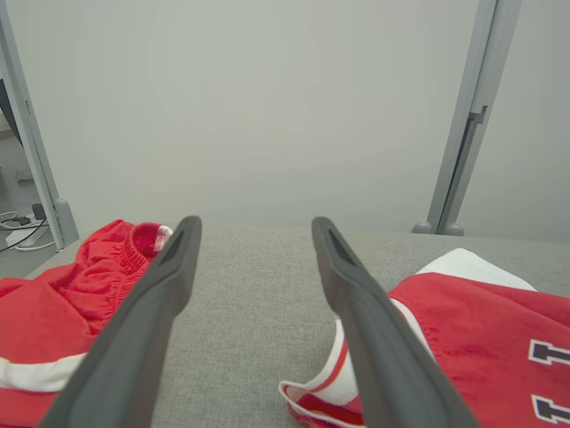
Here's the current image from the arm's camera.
From the lens, the collar near column 324, row 380 is about 164mm away.
Looking through the camera, the surface at column 542, row 204 is about 658mm away.
Measured in 3D, the distance from the surface at column 14, row 49 to the collar near column 324, row 380 is 926mm.
In this image, the depth of the surface at column 354, row 297 is roughly 76mm.
The camera sees the surface at column 109, row 135 at a depth of 681mm.
The distance from the camera to the surface at column 14, row 49 is 607mm.
